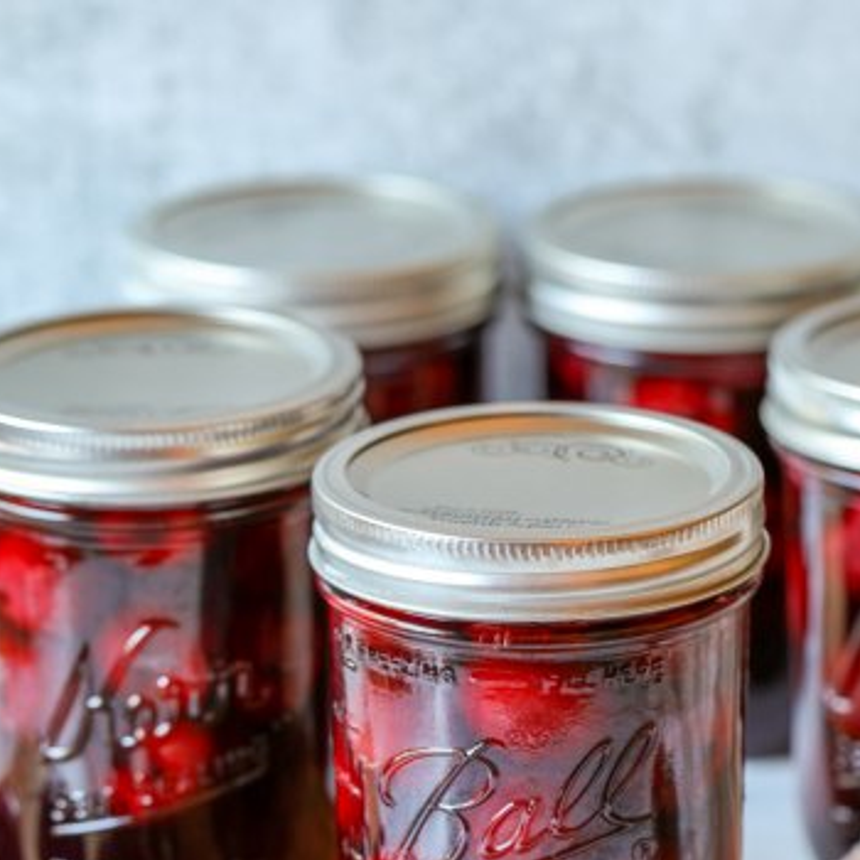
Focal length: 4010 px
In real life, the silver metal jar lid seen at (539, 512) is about 0.08 meters long.
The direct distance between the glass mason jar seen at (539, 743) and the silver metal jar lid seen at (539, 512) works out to 0.05 meters.
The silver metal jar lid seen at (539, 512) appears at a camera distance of 0.76 meters.
